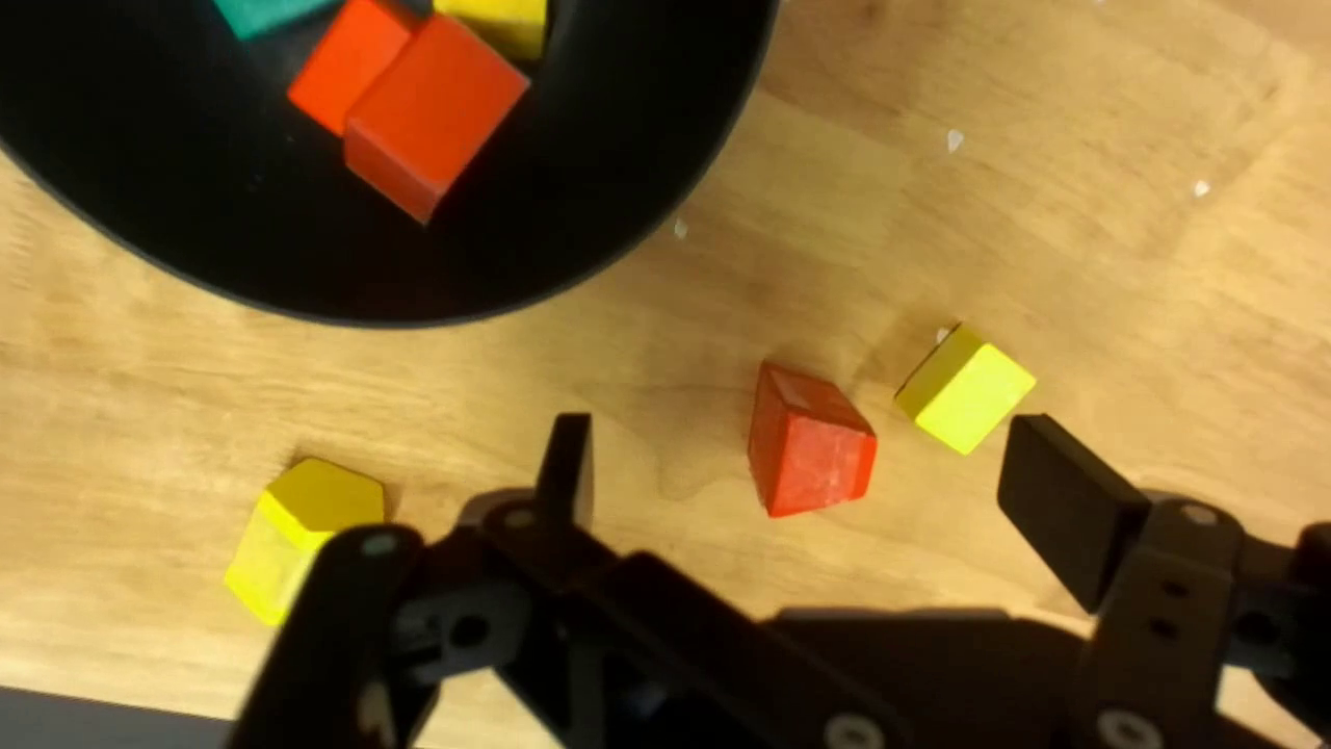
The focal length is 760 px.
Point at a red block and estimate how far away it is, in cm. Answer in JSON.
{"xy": [815, 448], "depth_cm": 24.2}
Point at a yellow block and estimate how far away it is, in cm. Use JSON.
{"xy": [967, 392], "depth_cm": 26.5}
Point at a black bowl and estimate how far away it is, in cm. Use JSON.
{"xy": [614, 155], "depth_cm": 20.0}
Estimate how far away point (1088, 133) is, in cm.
25.1
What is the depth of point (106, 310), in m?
0.234
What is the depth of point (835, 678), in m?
0.074
